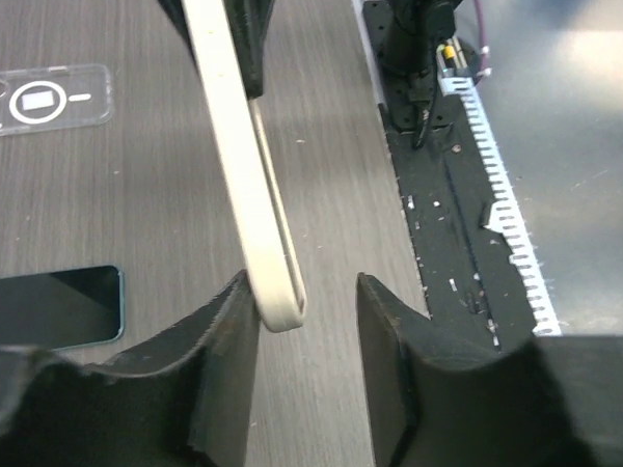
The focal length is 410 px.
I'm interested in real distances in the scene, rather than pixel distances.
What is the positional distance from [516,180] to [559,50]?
0.730ft

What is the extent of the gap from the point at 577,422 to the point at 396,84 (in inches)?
19.21

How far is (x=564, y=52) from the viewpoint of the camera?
528 mm

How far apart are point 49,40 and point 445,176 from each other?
47.7 cm

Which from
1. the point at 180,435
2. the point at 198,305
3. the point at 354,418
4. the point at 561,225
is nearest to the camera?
the point at 180,435

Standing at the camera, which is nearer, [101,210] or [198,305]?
[198,305]

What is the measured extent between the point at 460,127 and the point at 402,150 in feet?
0.262

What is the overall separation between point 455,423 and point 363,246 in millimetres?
356

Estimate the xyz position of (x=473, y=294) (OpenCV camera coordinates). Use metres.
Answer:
(0.161, 0.060, 0.400)

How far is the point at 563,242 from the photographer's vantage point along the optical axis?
426 mm

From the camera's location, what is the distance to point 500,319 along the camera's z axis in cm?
39.0

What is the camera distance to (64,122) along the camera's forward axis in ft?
1.411

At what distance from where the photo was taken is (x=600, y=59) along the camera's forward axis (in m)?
0.528

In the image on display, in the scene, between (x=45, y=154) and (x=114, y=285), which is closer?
(x=114, y=285)

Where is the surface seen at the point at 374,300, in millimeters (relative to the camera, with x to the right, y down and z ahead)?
(17, 18, 111)

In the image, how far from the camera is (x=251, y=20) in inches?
6.65

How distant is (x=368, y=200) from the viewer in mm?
428

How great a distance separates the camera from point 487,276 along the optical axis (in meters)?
0.405

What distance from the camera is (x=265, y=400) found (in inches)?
13.83

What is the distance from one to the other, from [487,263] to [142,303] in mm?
336

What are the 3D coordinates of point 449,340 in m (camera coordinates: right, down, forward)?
(0.029, 0.022, 0.084)

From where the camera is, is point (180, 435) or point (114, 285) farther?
point (114, 285)

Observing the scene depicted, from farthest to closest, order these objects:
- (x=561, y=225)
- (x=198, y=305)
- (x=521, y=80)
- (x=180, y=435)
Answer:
(x=521, y=80) → (x=561, y=225) → (x=198, y=305) → (x=180, y=435)
